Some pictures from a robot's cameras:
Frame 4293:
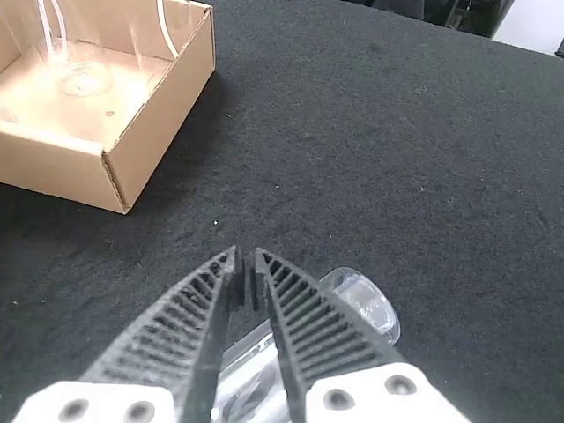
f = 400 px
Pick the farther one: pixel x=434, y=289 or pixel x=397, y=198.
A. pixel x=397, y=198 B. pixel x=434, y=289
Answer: A
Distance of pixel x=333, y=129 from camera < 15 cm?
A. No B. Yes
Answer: A
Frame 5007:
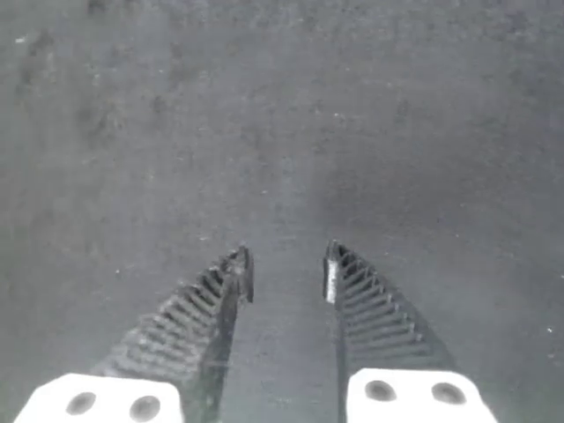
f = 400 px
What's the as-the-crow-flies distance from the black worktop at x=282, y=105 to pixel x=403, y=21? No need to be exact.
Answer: 5 cm
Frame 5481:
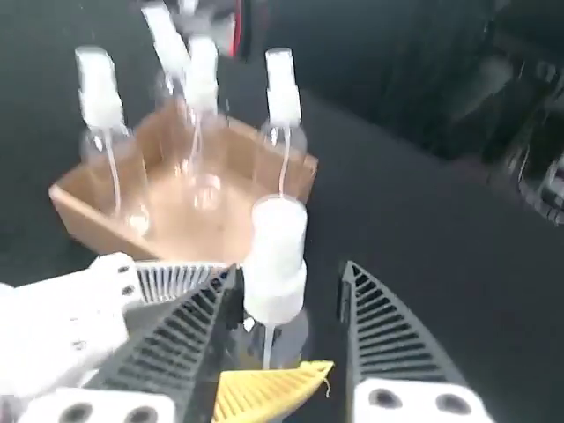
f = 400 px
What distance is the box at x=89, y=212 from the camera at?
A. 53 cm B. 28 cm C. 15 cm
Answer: B
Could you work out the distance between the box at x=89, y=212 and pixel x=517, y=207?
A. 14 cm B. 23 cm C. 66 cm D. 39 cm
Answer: D
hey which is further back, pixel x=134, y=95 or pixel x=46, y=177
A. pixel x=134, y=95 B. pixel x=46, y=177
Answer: A
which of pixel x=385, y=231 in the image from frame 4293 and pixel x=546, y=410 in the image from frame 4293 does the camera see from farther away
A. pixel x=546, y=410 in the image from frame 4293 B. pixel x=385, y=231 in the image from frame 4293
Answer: B
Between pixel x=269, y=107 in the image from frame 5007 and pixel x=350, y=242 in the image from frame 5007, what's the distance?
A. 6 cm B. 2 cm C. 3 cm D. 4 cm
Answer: A
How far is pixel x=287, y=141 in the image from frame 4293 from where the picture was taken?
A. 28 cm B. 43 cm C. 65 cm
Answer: A
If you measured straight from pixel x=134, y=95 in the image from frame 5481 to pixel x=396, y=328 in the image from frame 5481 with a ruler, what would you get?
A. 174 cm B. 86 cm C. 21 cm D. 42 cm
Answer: D
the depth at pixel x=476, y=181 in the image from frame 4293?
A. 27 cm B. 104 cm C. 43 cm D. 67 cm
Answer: A
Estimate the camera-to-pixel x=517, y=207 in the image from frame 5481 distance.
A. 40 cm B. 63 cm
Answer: A
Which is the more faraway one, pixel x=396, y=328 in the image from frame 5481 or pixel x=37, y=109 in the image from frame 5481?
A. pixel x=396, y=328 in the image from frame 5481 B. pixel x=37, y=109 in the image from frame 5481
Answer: B
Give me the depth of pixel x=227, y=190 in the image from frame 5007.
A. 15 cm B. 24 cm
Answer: A
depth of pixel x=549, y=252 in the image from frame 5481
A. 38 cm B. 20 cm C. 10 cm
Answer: A
